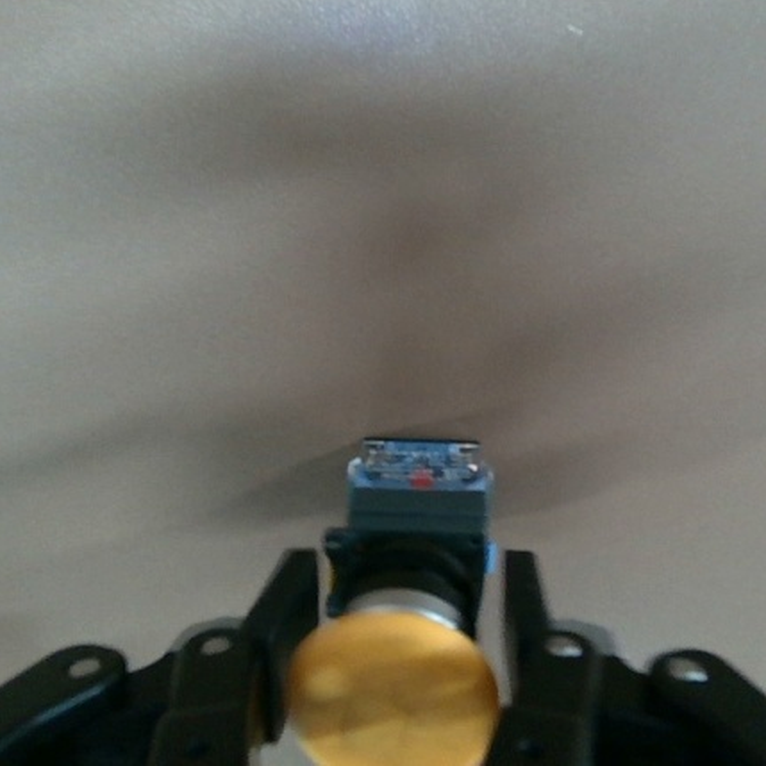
### Say the depth of the yellow button. (Unit: millimeters)
120 millimeters

### How far should you strafe to line up with the yellow button in millimeters?
2 millimeters to the left

